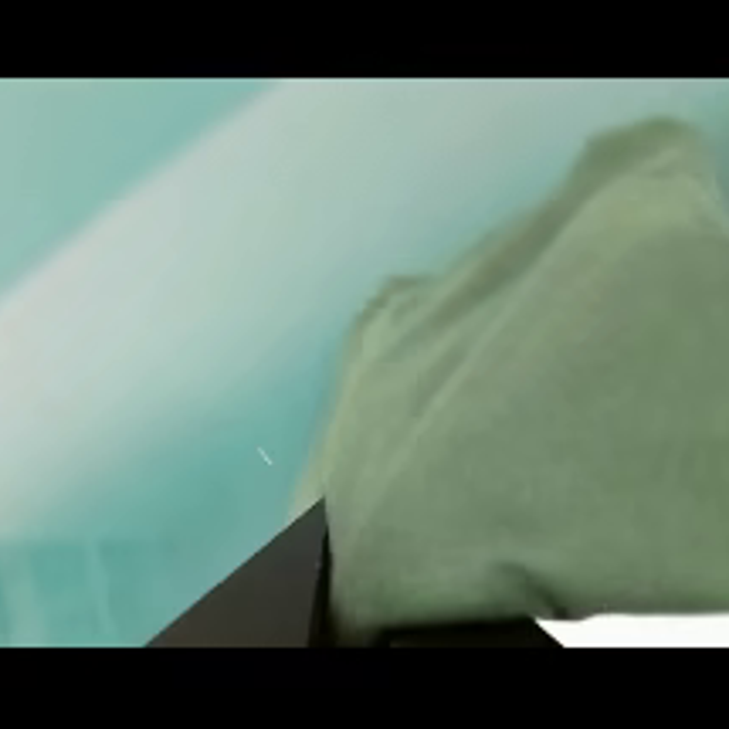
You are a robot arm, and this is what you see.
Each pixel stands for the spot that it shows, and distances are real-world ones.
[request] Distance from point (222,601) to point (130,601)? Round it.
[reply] The distance is about 44 cm.
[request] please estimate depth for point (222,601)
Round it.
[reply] 11 cm or so.
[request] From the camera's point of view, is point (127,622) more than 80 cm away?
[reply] No
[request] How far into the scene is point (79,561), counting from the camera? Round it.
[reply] 54 cm, roughly.
